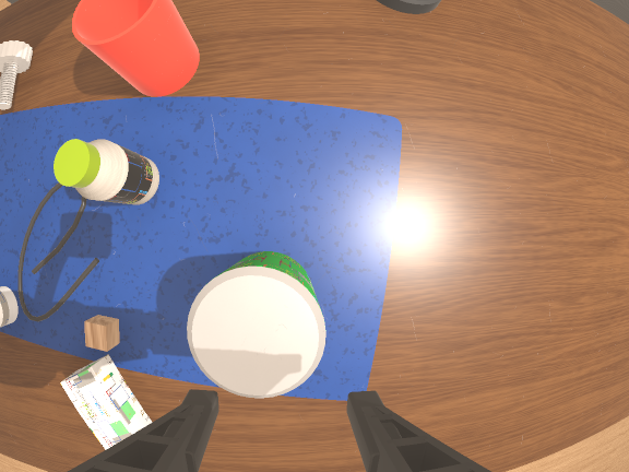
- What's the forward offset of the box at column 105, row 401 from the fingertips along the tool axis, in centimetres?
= 13.1
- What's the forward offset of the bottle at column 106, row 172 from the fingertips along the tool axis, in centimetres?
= 8.5
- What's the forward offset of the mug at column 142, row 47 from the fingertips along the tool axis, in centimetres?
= 8.2
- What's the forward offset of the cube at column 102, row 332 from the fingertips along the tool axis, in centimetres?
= 14.0
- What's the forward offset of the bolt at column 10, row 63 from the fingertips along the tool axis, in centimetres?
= 13.7
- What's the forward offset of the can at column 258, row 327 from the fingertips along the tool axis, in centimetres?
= 5.2
